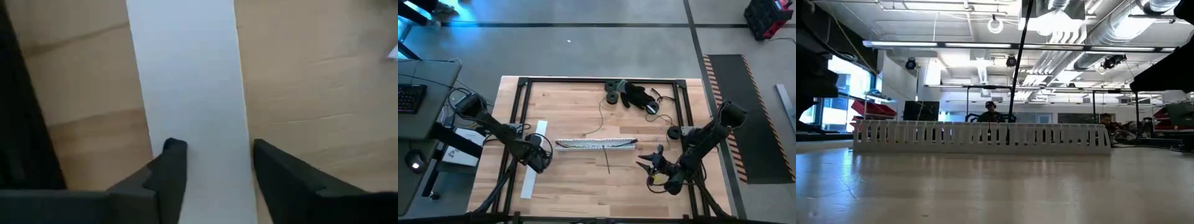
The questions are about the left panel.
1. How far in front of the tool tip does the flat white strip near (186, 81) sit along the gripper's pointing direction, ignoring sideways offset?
0.5 centimeters.
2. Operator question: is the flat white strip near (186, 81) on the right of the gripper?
no
